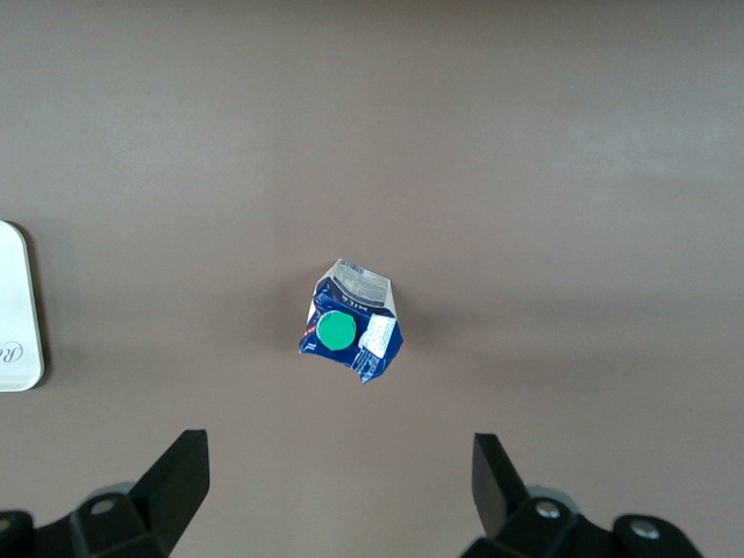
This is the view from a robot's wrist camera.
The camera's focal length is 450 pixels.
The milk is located 8.6 inches from the end effector's fingertips.
